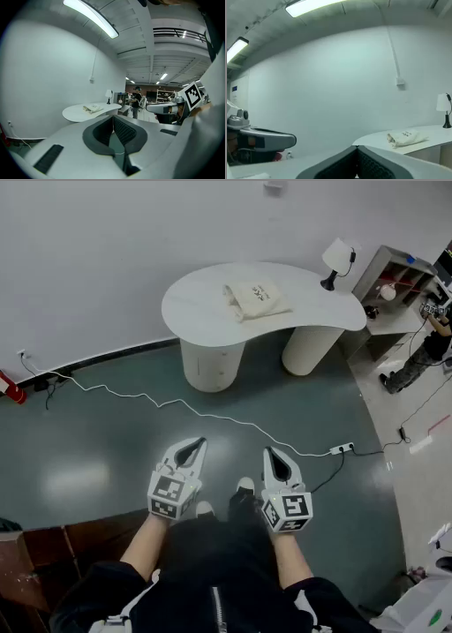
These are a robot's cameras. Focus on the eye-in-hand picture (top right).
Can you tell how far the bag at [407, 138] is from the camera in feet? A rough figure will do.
2 ft.
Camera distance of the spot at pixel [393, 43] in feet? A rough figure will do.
4 ft.
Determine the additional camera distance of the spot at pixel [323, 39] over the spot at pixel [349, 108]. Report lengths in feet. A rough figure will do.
1 ft.
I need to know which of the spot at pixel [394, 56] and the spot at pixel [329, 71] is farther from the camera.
The spot at pixel [329, 71].
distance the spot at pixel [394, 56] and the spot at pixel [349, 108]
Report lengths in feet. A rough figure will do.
3 ft.
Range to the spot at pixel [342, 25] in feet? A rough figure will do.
5 ft.
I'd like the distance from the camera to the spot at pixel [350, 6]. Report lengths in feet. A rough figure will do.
4 ft.
